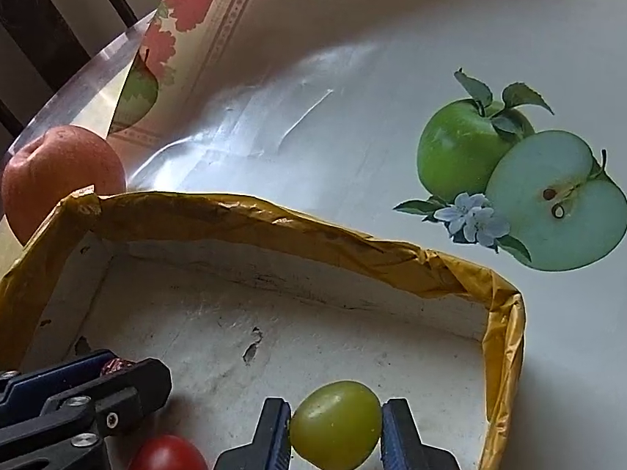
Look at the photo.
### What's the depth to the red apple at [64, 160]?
About 0.180 metres.

